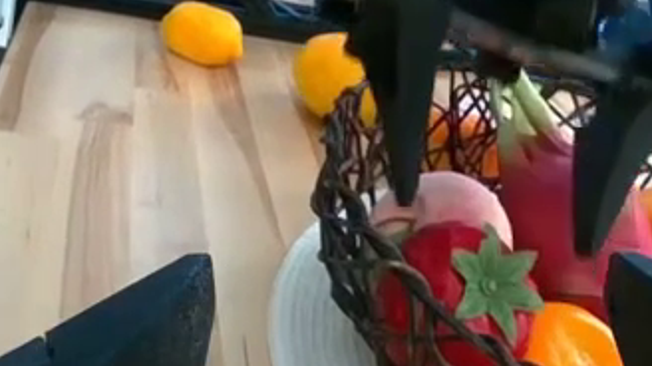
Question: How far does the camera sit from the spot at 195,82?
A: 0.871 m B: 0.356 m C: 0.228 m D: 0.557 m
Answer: D

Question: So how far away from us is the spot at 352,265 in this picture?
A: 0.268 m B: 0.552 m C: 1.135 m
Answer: A

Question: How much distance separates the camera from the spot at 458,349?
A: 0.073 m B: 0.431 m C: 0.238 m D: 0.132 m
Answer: C

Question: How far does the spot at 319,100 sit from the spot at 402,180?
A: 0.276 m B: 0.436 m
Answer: A

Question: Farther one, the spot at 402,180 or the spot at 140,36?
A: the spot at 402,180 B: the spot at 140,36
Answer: B

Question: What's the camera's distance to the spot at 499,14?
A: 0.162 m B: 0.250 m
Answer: B

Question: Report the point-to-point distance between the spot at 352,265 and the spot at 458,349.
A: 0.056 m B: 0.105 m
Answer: A

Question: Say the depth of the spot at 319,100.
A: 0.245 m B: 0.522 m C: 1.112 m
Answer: B

